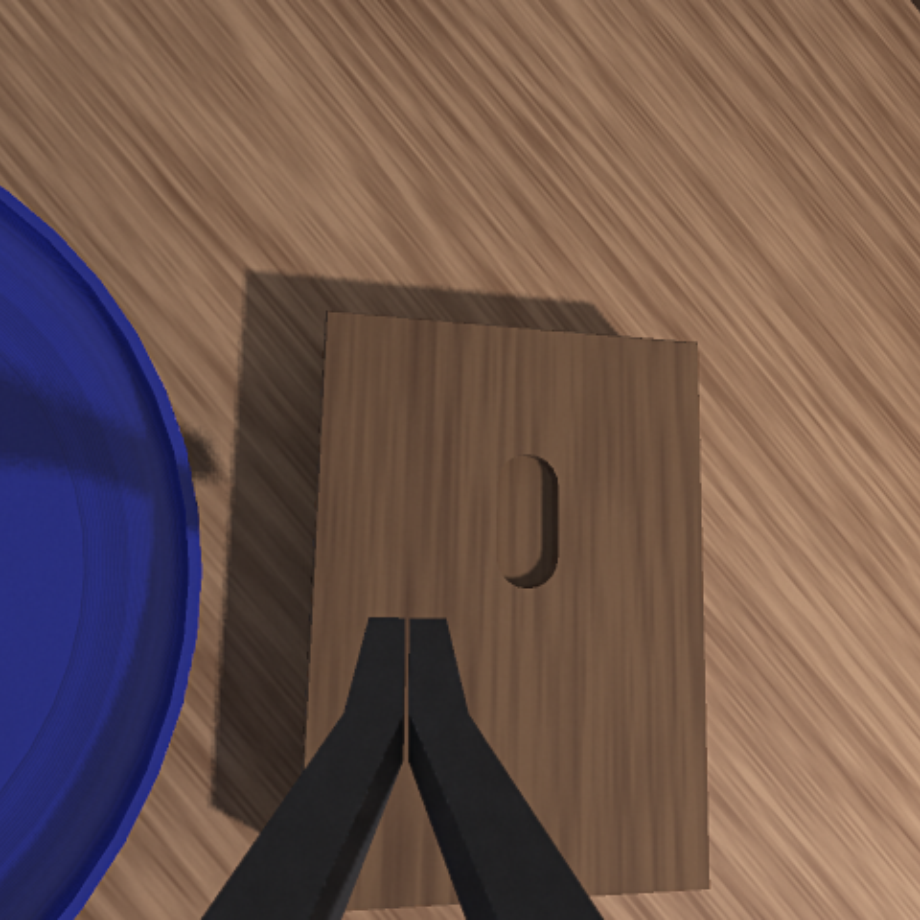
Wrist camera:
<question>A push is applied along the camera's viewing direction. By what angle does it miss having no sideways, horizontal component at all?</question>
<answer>15 deg</answer>
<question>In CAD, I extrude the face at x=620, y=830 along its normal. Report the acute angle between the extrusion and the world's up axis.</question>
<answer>0 deg</answer>
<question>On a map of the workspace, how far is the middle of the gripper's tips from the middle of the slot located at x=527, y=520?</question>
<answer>4 cm</answer>
